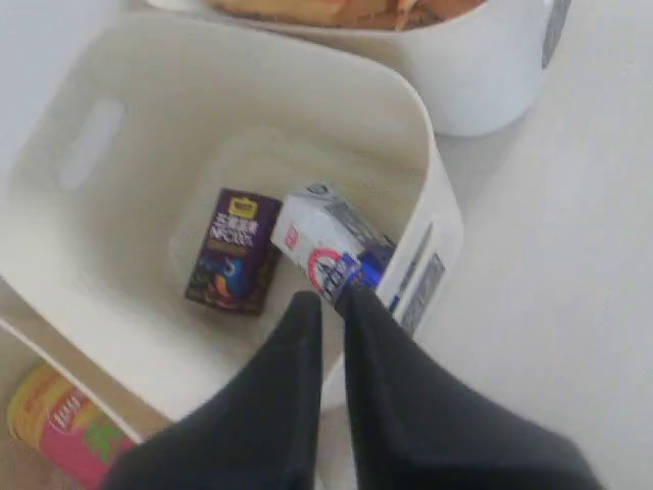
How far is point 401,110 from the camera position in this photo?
22.9 centimetres

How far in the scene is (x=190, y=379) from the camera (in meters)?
0.257

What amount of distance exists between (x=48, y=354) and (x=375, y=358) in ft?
0.737

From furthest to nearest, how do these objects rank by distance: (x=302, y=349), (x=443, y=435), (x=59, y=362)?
(x=59, y=362) > (x=302, y=349) > (x=443, y=435)

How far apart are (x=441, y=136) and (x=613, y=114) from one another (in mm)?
104

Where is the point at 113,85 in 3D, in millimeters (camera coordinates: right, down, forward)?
(-136, -89, 328)

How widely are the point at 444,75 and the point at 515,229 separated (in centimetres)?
12.7

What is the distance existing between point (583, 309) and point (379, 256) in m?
0.119

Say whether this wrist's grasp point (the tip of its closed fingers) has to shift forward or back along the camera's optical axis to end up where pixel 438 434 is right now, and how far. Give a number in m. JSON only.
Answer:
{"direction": "back", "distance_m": 0.058}

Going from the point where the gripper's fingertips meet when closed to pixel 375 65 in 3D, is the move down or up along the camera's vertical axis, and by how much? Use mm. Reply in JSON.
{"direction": "up", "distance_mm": 97}

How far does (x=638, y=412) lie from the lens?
26.4cm

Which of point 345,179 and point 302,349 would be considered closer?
point 302,349

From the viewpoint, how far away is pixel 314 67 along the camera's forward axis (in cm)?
24.3

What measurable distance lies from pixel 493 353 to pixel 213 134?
0.253 metres

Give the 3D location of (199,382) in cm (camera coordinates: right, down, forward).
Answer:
(-6.3, 8.1, 25.7)

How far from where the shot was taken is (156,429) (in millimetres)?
217

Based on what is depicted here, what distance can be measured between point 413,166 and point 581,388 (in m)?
0.159

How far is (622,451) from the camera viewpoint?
0.262 m

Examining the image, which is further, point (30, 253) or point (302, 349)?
point (30, 253)

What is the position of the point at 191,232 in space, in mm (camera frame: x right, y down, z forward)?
(-108, 8, 408)

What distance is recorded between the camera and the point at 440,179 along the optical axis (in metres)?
0.204

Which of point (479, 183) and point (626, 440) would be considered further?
point (479, 183)

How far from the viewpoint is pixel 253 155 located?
1.322 ft

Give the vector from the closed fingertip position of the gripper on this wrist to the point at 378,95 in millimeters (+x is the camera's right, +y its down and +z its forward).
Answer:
(23, -90, 112)

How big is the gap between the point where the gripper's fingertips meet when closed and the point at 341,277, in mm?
170

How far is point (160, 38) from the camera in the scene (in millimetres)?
299

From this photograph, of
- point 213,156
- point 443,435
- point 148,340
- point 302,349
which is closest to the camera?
point 443,435
